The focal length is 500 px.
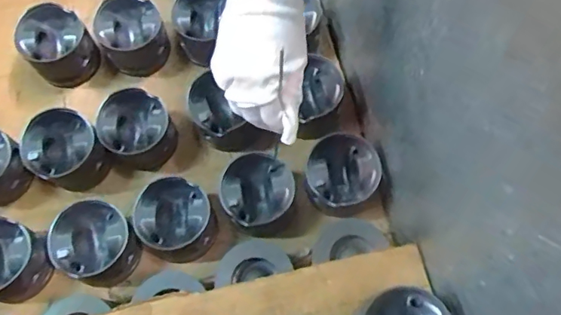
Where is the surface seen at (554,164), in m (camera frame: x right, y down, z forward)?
(0.159, 0.004, 0.292)

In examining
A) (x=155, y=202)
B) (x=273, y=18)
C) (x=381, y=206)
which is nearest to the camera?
(x=273, y=18)

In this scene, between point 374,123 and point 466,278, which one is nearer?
point 466,278

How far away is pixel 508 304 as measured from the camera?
0.387 metres

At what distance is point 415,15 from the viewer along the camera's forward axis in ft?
1.443

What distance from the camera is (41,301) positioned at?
59.0 centimetres

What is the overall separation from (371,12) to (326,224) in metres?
0.262

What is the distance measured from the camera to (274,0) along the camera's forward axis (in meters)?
0.404

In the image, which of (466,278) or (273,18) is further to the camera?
(466,278)

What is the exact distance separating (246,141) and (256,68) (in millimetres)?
315

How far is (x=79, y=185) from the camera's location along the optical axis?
2.178 ft

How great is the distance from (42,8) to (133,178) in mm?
251

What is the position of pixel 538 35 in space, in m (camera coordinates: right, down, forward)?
(0.144, -0.068, 0.281)

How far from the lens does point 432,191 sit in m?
0.488

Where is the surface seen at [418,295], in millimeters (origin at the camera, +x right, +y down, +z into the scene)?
(133, 134, 486)

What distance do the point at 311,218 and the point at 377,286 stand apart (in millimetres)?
138

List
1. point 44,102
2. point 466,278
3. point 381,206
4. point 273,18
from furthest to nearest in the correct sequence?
point 44,102 → point 381,206 → point 466,278 → point 273,18

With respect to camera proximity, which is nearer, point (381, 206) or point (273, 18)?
point (273, 18)

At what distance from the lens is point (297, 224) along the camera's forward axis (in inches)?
25.12

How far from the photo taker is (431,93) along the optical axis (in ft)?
1.449

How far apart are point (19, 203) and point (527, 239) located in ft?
1.950

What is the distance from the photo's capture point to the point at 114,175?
67.3cm

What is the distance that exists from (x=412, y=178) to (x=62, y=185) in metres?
0.442
